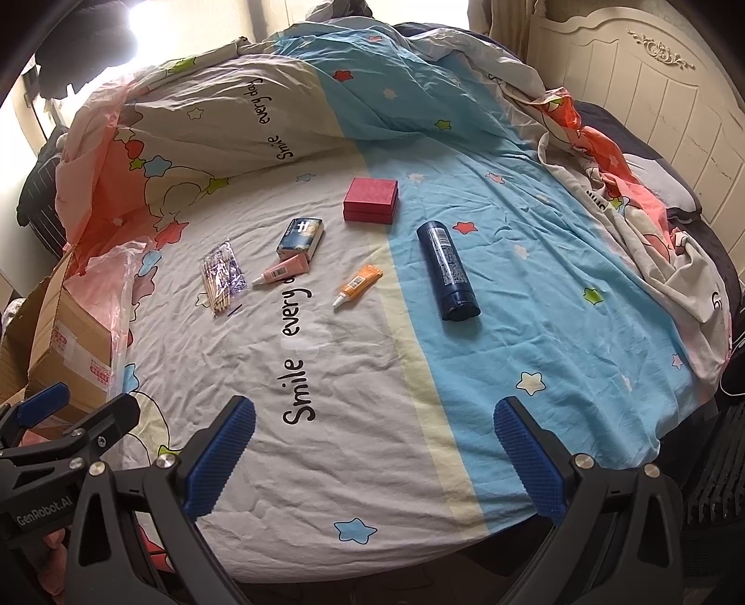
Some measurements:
Q: Which way in the image would the pink tube need to slide to cover the dark blue bottle at pixel (454, 292), right or left?
A: right
Q: Reading the picture like a line of English text, which of the dark blue bottle at pixel (454, 292) or the pink tube would you reach first?
A: the pink tube
